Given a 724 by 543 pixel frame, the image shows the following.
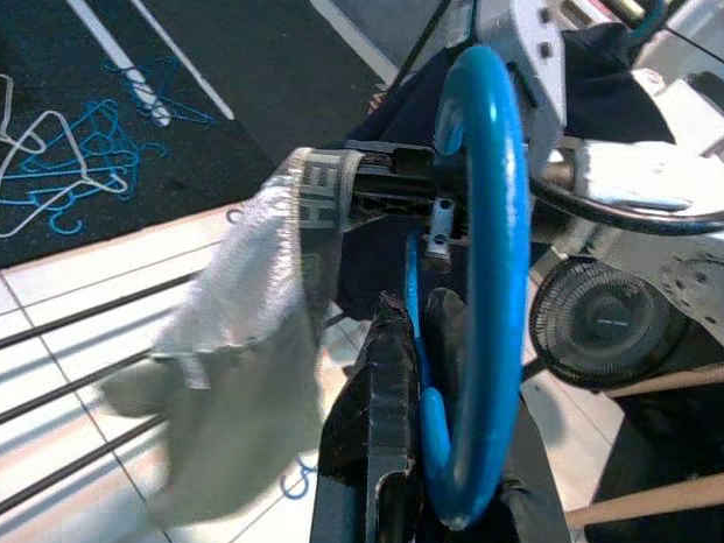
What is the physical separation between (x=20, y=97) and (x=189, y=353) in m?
1.068

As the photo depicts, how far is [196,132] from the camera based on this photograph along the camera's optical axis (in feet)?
4.223

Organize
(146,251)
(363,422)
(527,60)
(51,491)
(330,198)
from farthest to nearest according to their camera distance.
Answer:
(146,251), (51,491), (330,198), (527,60), (363,422)

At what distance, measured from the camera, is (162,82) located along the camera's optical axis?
1.323m

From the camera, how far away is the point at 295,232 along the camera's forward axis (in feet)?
0.944

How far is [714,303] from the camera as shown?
23.8 cm

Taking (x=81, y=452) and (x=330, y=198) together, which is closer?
(x=330, y=198)

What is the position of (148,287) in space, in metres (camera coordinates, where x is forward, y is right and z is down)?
(0.981, -0.443, 0.033)

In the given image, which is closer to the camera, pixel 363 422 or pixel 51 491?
pixel 363 422

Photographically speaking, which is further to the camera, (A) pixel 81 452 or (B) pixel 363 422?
(A) pixel 81 452

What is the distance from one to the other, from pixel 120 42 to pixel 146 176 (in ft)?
1.633

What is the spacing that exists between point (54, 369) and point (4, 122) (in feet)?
1.856

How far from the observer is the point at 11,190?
931 millimetres

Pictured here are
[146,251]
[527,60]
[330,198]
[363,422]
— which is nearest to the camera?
[363,422]

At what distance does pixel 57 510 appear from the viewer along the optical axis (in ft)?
2.395

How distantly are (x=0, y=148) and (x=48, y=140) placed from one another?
0.090 metres

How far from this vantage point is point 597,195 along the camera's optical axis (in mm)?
231

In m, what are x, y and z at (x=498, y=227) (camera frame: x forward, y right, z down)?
(0.050, 0.014, -0.005)

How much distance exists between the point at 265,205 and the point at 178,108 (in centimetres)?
118.0

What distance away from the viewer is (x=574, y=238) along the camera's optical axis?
0.265 m

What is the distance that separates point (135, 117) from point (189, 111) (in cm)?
16.2

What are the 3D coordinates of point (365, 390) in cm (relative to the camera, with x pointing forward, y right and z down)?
(7.1, 0.1, 1.8)

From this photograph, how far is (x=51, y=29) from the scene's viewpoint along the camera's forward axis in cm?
121.1
